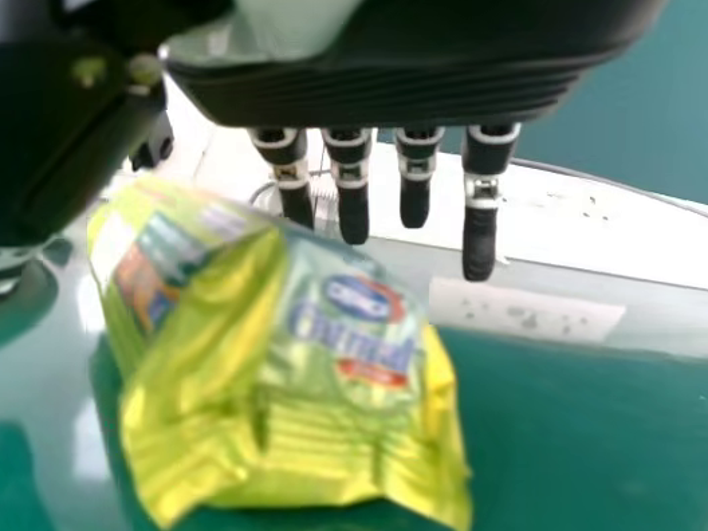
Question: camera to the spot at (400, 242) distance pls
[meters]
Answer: 0.477m

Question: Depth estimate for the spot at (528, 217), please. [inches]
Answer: 19.1in

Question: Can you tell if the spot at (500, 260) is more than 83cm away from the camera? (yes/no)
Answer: no

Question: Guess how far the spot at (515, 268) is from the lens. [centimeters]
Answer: 43.2cm

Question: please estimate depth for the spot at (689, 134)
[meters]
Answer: 0.510m

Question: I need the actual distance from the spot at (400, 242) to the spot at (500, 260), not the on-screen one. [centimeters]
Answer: 9.8cm

